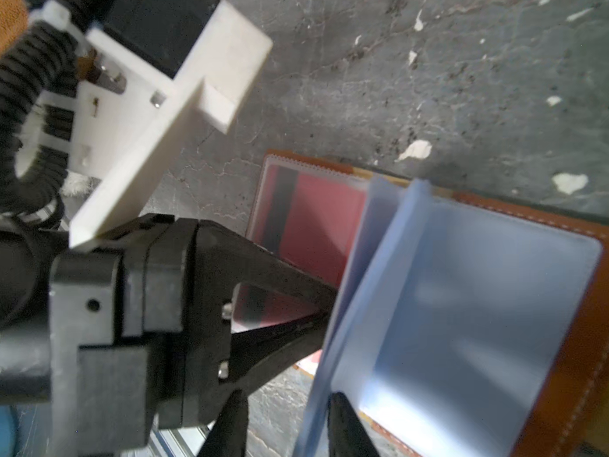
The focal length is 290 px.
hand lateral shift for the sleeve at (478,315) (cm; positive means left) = -7
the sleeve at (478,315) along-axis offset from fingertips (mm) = 25
